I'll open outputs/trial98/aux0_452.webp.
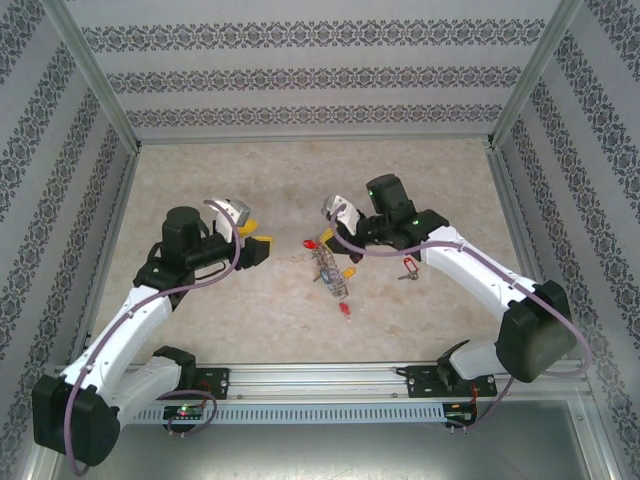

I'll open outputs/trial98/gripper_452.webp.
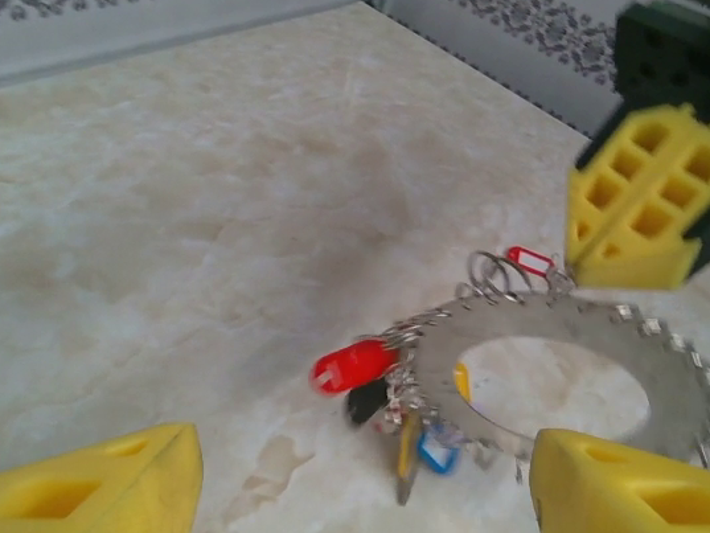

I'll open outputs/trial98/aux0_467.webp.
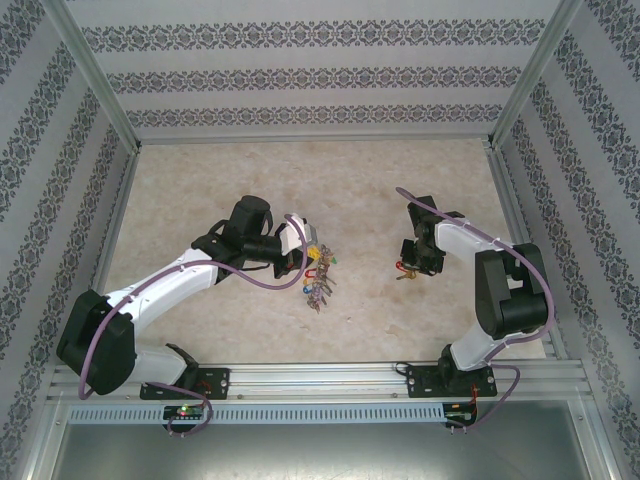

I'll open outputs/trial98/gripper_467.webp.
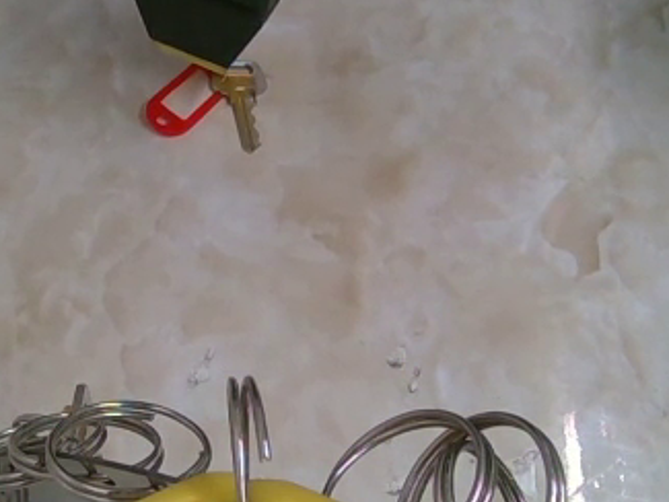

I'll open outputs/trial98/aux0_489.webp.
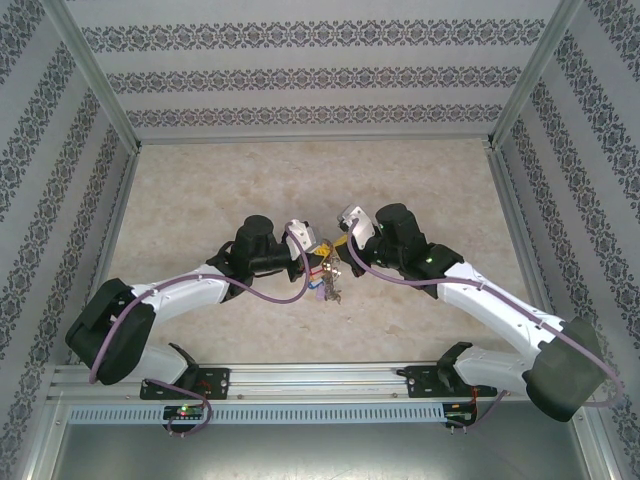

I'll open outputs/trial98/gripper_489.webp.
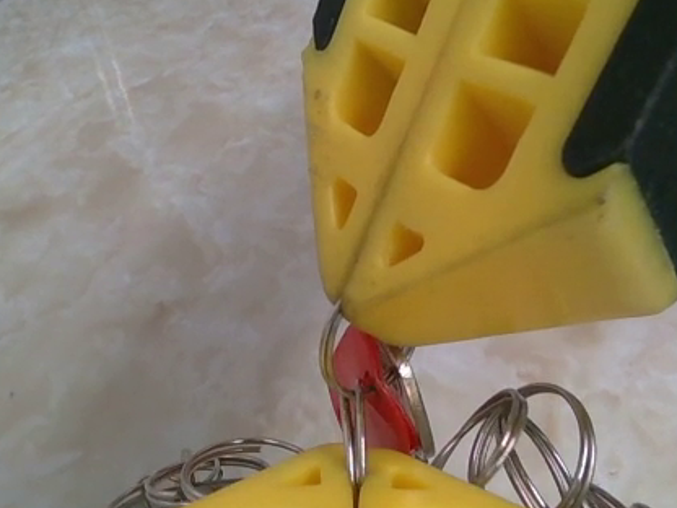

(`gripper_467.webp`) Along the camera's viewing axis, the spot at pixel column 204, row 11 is 0.299 m out.
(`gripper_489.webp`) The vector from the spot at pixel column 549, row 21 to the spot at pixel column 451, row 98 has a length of 0.012 m.
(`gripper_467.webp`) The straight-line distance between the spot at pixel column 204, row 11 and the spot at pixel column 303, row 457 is 0.166 m.
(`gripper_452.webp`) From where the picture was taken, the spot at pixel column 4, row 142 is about 0.430 m away.
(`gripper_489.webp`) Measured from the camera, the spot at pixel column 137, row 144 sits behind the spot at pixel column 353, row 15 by 0.355 m.
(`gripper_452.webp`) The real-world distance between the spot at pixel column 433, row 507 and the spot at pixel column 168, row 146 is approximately 0.372 m.
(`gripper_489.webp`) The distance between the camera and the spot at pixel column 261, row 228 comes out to 0.371 m.
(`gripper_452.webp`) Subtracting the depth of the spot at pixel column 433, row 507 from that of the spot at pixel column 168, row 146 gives 0.161 m.
